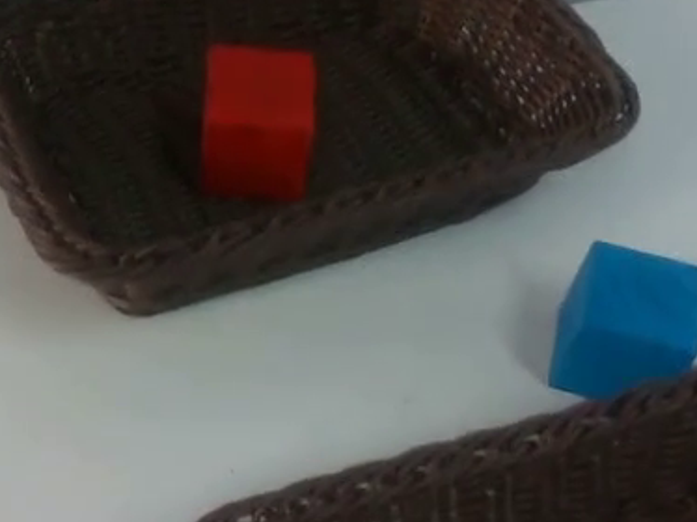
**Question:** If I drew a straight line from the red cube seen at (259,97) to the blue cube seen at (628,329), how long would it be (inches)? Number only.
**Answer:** 7.4

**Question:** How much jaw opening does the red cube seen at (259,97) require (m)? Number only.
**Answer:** 0.048

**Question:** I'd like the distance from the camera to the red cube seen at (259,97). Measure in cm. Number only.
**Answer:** 50.8

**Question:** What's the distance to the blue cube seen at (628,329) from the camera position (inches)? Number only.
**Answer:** 18.8

